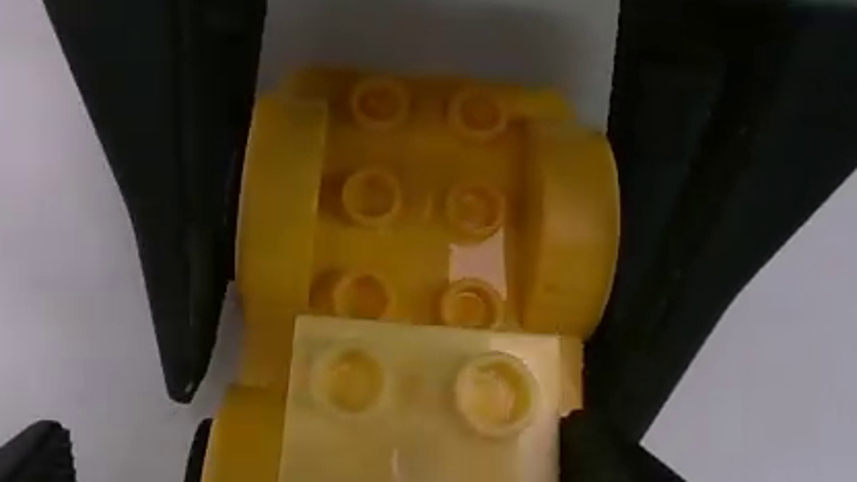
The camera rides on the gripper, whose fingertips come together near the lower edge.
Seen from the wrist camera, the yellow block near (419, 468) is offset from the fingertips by 12 millimeters right.
